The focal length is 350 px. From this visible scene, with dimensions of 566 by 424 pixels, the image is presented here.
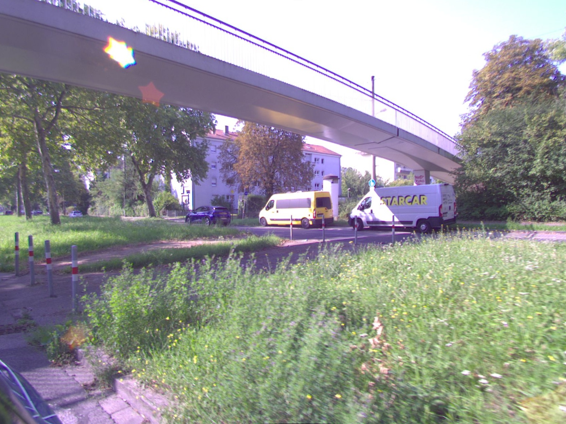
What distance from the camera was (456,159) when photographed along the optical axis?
80.2ft

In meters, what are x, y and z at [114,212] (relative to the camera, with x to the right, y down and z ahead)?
(-33.08, 0.15, 70.95)

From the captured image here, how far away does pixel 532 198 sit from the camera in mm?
20590

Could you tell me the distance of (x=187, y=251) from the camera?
504 inches

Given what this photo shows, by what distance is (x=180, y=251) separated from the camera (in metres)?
12.7

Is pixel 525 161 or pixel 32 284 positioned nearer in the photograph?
pixel 32 284

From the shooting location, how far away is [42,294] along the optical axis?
7.60 meters

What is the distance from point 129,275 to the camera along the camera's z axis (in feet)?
28.7

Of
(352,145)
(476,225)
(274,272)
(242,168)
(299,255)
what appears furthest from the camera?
(242,168)

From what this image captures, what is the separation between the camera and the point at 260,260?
415 inches

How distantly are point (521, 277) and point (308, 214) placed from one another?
61.5 ft

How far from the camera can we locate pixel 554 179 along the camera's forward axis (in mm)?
19829

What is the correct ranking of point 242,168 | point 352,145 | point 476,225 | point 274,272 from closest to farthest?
point 274,272, point 352,145, point 476,225, point 242,168

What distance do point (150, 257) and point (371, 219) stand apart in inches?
491

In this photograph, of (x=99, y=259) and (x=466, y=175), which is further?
(x=466, y=175)

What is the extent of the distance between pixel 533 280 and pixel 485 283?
694 millimetres

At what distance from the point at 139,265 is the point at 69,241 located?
24.4 ft

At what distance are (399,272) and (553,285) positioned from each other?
193 centimetres

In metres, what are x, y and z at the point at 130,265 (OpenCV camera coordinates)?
(-4.45, 1.53, 10.57)

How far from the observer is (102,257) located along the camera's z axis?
1205 cm

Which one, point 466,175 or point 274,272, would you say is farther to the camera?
point 466,175

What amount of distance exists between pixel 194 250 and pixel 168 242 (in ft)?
4.81

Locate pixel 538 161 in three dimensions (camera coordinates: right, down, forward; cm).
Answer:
(1450, -277, 1931)
